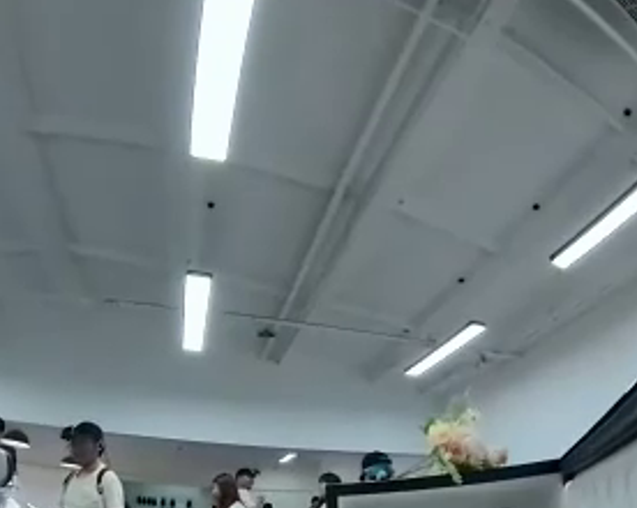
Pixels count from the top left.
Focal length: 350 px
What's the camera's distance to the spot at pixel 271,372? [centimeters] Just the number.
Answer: 464.6
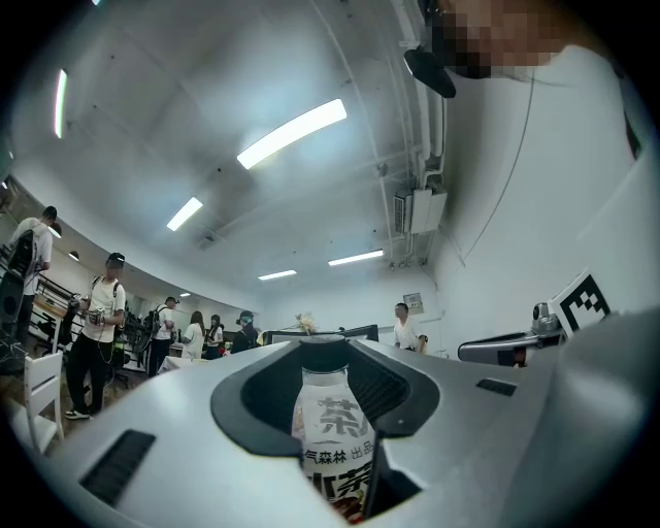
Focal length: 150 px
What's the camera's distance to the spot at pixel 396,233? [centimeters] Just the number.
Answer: 334.3
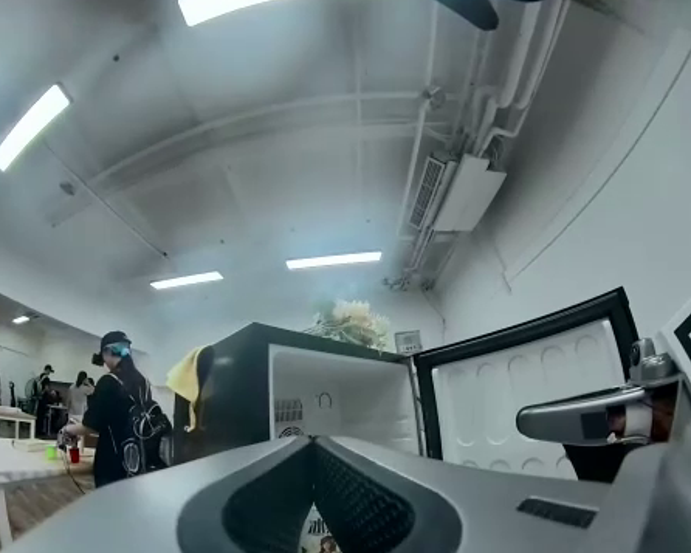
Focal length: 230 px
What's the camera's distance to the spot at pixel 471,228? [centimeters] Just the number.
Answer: 276.7
